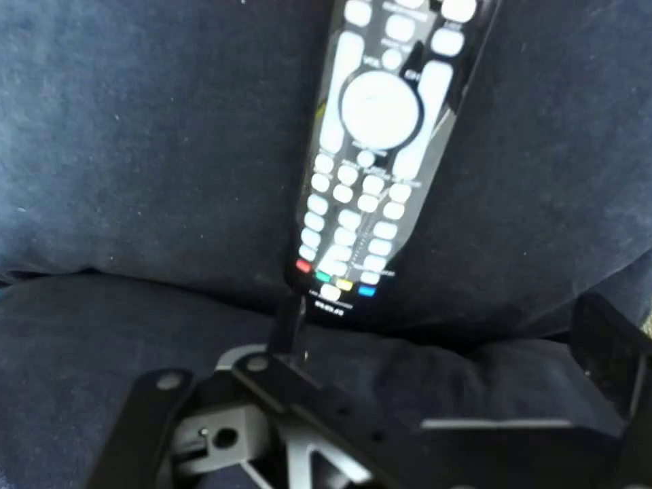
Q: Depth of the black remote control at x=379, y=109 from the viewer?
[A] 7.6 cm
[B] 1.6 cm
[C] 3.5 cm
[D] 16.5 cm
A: D
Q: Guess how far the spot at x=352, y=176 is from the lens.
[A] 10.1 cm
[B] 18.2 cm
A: B
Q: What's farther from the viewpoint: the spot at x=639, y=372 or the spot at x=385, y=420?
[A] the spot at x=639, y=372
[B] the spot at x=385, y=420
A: A
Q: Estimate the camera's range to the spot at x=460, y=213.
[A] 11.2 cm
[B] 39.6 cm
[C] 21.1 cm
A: C
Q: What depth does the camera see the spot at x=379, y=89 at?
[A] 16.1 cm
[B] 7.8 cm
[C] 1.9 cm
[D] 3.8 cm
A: A
